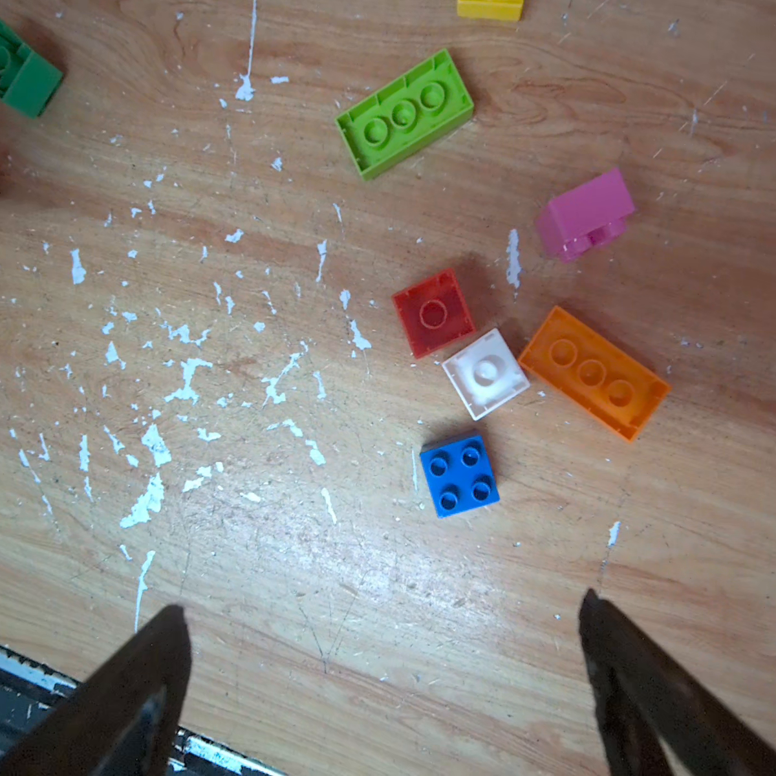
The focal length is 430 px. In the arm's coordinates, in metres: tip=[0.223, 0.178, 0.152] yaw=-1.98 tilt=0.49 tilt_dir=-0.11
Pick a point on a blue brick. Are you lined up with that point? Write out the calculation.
Blue brick: pixel (457, 467)
Spot straight below the gripper: (426, 487)
Error right in the picture ≈ 0.015 m
Error up in the picture ≈ 0.010 m
Picture right, in the arm's axes = (cos(yaw), sin(yaw)) = (cos(-1.98), sin(-1.98)) = (-0.398, -0.917)
Picture up, in the arm's axes = (-sin(yaw), cos(yaw)) = (0.917, -0.398)
Move = error right · picture right + error up · picture up = 0.015 · (-0.398, -0.917) + 0.010 · (0.917, -0.398) = (0.003, -0.018) m
Target = tip + move = (0.223, 0.178) + (0.003, -0.018) = (0.226, 0.160) m
Distance to move = √(0.003² + (-0.018)²) = 0.018 m
Lined up (within 0.02 m)? 0.018 < 0.02, so yes
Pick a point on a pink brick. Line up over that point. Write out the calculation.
Pink brick: pixel (582, 216)
Spot straight below the gripper: (426, 487)
Error right in the picture ≈ 0.068 m
Error up in the picture ≈ 0.118 m
Picture right, in the arm's axes = (cos(yaw), sin(yaw)) = (cos(-1.98), sin(-1.98)) = (-0.398, -0.917)
Picture up, in the arm's axes = (-sin(yaw), cos(yaw)) = (0.917, -0.398)
Move = error right · picture right + error up · picture up = 0.068 · (-0.398, -0.917) + 0.118 · (0.917, -0.398) = (0.081, -0.109) m
Target = tip + move = (0.223, 0.178) + (0.081, -0.109) = (0.304, 0.069) m
Distance to move = √(0.081² + (-0.109)²) = 0.136 m
Lined up to begin with (within 0.02 m)? 0.136 ≥ 0.02, so no
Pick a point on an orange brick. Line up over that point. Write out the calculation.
Orange brick: pixel (569, 354)
Spot straight below the gripper: (426, 487)
Error right in the picture ≈ 0.069 m
Error up in the picture ≈ 0.063 m
Picture right, in the arm's axes = (cos(yaw), sin(yaw)) = (cos(-1.98), sin(-1.98)) = (-0.398, -0.917)
Picture up, in the arm's axes = (-sin(yaw), cos(yaw)) = (0.917, -0.398)
Move = error right · picture right + error up · picture up = 0.069 · (-0.398, -0.917) + 0.063 · (0.917, -0.398) = (0.030, -0.088) m
Target = tip + move = (0.223, 0.178) + (0.030, -0.088) = (0.253, 0.090) m
Distance to move = √(0.030² + (-0.088)²) = 0.093 m
Lined up to begin with (within 0.02 m)? 0.093 ≥ 0.02, so no
